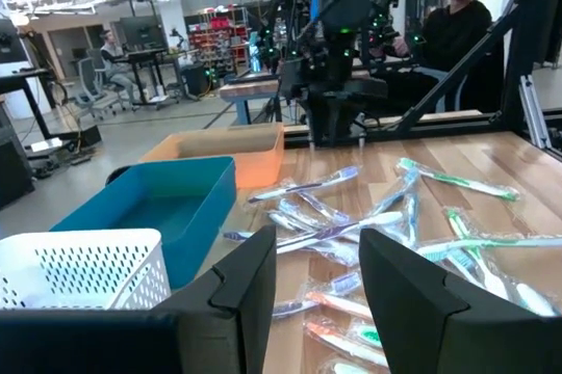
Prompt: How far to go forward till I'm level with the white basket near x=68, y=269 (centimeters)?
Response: around 22.1 cm

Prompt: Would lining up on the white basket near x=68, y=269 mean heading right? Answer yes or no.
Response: no

